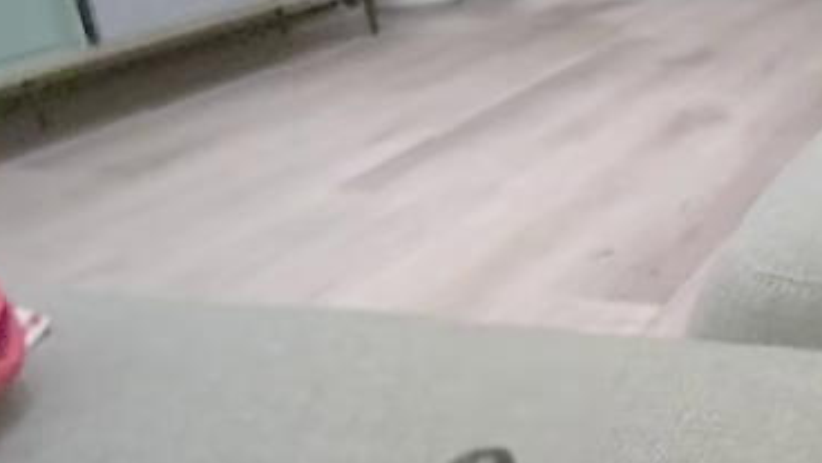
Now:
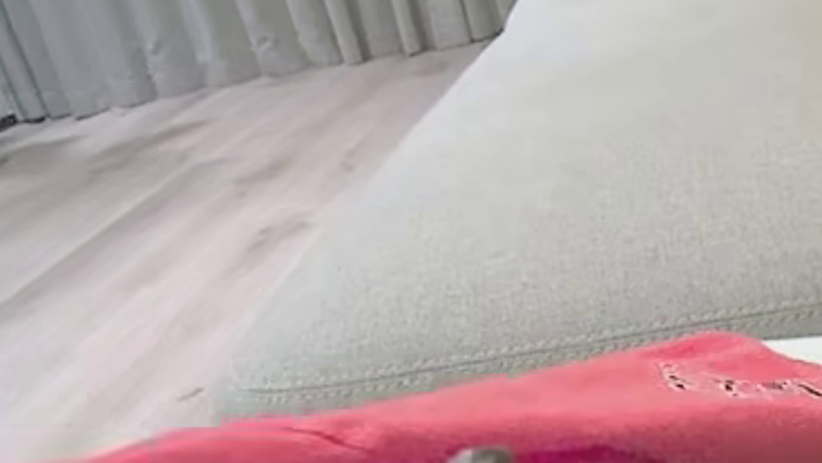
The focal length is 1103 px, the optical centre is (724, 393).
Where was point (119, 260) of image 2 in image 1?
[550, 113]
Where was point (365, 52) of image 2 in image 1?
out of view
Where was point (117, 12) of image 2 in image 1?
out of view
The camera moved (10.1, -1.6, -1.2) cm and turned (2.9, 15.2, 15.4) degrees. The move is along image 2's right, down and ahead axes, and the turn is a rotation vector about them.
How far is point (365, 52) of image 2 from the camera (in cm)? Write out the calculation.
Same point in image 1: out of view, so can't triangulate
Depth by eye: about 352.7 cm
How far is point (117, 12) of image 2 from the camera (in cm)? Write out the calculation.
Same point in image 1: out of view, so can't triangulate
Depth by eye: about 344.5 cm
